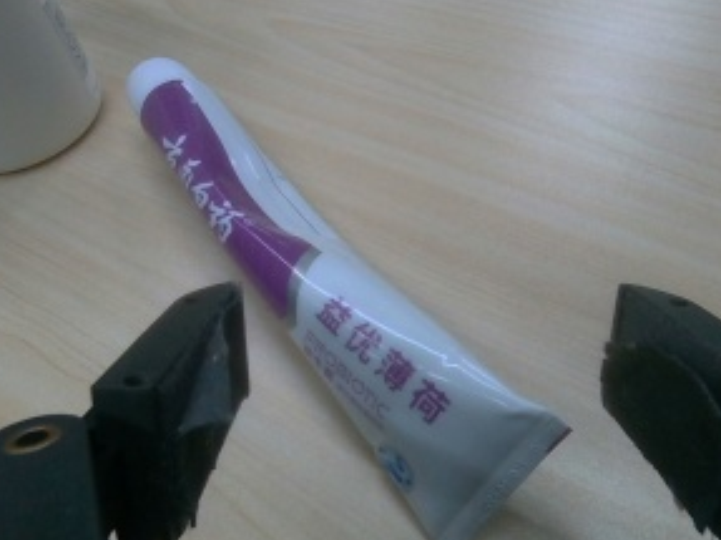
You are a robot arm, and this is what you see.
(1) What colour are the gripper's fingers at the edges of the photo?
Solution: The gripper's fingers are black.
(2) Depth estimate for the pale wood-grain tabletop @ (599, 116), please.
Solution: 0.204m.
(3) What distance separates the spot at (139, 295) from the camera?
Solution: 0.181m.
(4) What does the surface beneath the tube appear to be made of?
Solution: The surface appears to be made of wood or a wood-grain laminate.
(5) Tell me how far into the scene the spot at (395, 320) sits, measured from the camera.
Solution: 0.126m.
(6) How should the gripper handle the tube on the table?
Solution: The gripper should close gently around the body of the tube, as squeezing too firmly could force out its contents.
